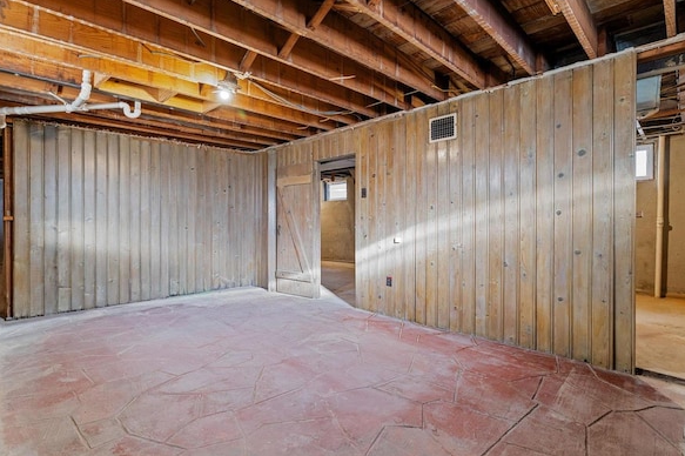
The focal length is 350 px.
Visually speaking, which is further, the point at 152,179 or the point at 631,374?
the point at 152,179

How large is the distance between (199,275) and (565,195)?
4.90m

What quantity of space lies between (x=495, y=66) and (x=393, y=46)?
103 cm

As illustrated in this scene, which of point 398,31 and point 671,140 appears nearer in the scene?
point 398,31

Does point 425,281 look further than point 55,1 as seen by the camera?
Yes

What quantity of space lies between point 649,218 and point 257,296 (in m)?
6.17

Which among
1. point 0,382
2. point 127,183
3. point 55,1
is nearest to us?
point 55,1

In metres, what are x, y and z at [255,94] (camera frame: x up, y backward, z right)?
(1.27, -3.33, -0.83)

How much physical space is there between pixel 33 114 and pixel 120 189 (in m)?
1.20

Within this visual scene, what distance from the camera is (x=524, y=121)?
3.05 m

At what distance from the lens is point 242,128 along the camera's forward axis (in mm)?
4590

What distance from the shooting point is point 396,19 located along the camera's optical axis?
217 cm

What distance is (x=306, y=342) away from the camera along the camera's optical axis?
10.4 ft

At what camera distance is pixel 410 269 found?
12.7ft

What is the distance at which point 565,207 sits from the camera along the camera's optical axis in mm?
2835

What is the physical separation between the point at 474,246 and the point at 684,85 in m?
2.48

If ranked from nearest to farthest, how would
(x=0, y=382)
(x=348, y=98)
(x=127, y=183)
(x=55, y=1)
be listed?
(x=55, y=1), (x=0, y=382), (x=348, y=98), (x=127, y=183)

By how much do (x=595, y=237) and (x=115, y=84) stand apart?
14.1ft

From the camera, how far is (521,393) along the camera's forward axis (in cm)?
224

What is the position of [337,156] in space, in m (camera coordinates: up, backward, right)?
(0.96, -4.73, -0.07)

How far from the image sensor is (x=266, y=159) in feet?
19.3

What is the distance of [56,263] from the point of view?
422 centimetres

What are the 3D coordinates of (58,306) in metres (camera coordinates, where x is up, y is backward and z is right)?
(-0.95, -4.22, -3.47)
